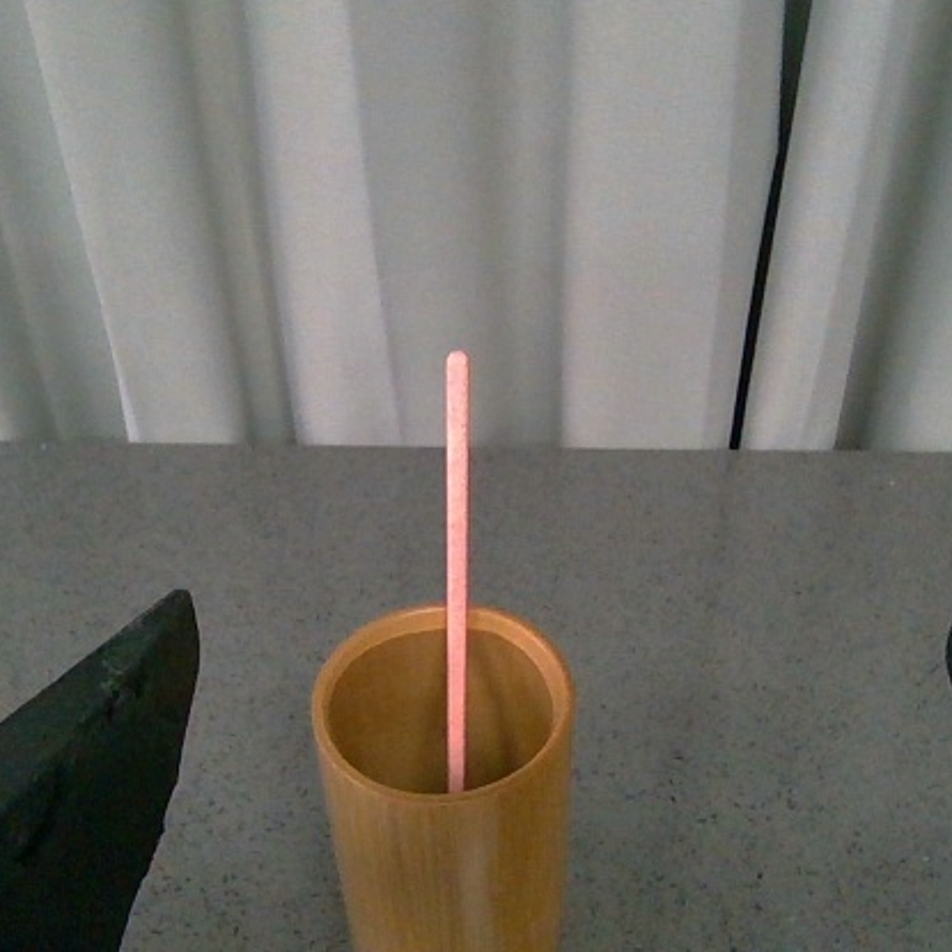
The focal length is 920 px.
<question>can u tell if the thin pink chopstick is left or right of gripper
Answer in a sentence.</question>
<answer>To grasp the thin pink chopstick, the jaws have to slide left.</answer>
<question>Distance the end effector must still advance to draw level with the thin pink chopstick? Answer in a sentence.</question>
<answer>The remaining forward travel before the fingers are even with the thin pink chopstick is 188 mm.</answer>
